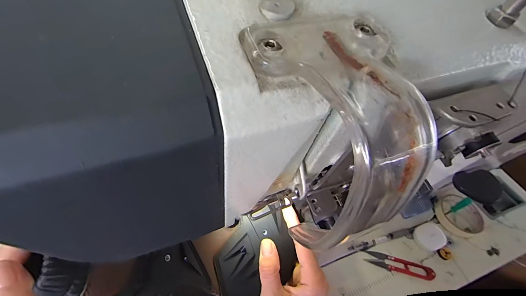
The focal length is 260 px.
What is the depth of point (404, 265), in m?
0.456
